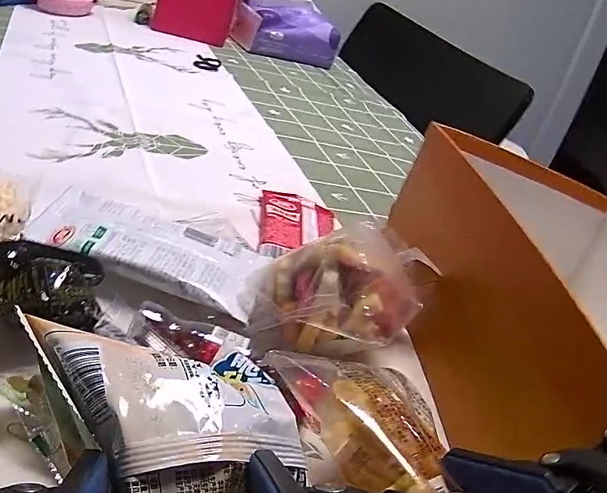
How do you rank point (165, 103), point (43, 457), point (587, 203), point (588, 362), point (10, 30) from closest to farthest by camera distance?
point (43, 457) < point (588, 362) < point (587, 203) < point (165, 103) < point (10, 30)

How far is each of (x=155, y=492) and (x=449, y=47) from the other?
93.4cm

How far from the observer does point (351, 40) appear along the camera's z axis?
1.058 meters

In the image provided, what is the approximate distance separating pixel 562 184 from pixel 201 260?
12.49 inches

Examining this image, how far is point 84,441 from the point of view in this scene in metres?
0.133

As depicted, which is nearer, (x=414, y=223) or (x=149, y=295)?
(x=149, y=295)

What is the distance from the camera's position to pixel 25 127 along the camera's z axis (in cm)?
44.1

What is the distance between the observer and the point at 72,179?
397 millimetres

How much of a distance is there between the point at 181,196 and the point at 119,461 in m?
0.318

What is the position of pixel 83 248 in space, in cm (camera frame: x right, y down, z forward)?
(-11.7, 0.0, 29.8)

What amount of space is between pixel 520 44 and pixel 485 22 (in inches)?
5.33

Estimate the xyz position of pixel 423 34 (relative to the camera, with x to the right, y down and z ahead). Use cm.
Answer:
(22.0, -36.9, 96.0)

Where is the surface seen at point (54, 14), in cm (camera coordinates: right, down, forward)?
(-34.9, -35.8, 76.3)

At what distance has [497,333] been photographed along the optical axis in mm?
299

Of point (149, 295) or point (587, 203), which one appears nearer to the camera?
point (149, 295)

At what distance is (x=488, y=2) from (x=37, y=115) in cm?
116.2

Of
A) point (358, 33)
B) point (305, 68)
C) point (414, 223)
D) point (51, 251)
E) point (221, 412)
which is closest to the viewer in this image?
point (221, 412)

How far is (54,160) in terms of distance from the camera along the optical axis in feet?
1.342

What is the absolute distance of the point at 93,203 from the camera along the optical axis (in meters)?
0.337

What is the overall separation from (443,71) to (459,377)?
704 mm

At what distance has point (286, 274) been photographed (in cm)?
29.4

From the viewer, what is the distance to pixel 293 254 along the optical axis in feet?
0.974

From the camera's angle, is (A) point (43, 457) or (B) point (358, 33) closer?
(A) point (43, 457)
